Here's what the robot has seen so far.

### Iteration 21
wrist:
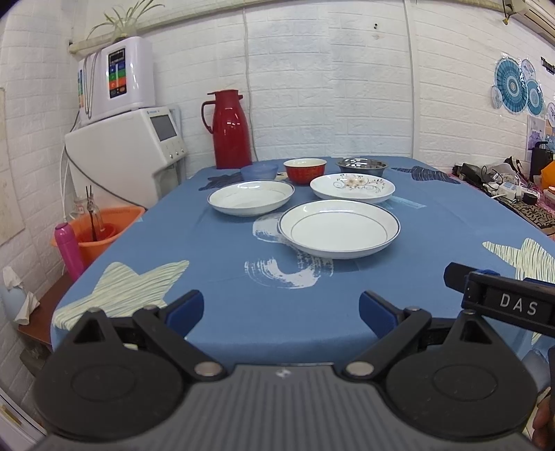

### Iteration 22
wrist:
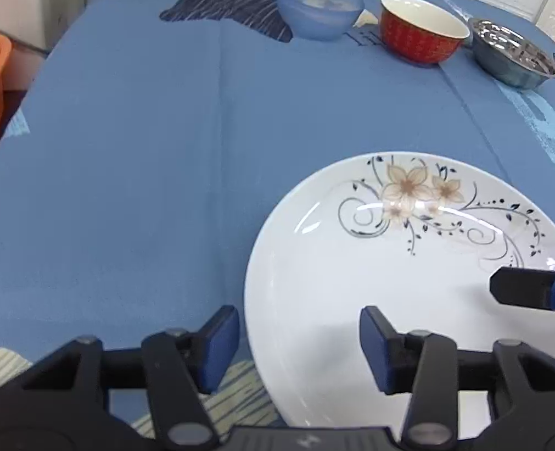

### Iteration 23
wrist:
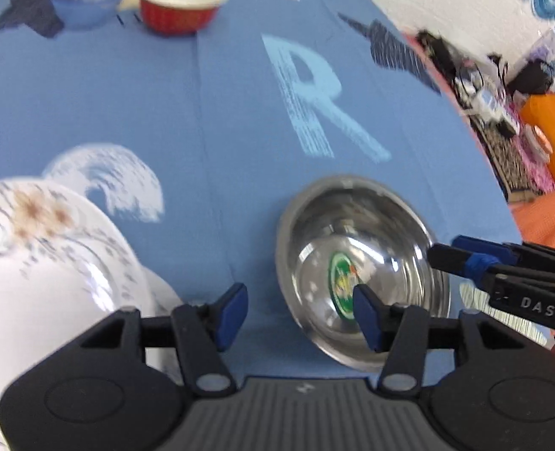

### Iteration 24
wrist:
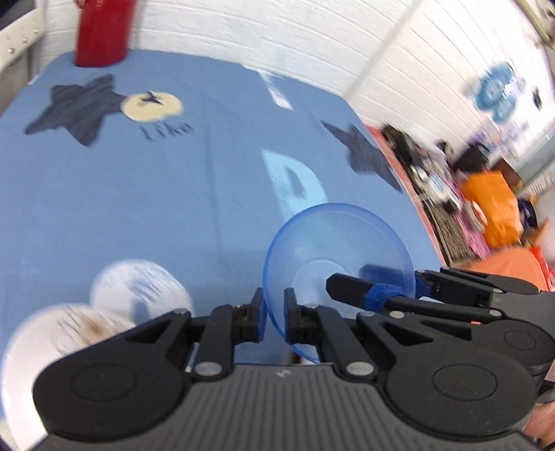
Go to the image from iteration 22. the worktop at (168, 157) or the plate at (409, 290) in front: the plate
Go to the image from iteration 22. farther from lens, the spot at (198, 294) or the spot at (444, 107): the spot at (444, 107)
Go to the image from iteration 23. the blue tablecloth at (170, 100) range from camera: 0.267 m
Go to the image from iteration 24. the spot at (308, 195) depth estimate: 0.398 m
